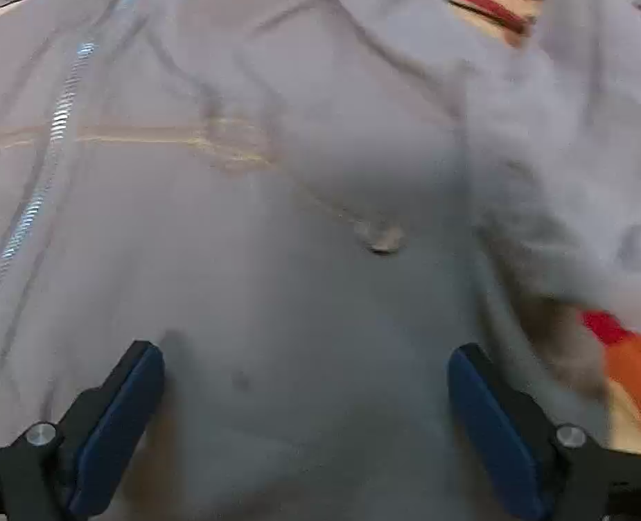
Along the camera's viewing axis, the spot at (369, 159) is 16cm out.
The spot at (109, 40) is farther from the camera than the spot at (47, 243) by 3cm.
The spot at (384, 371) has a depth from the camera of 12cm.
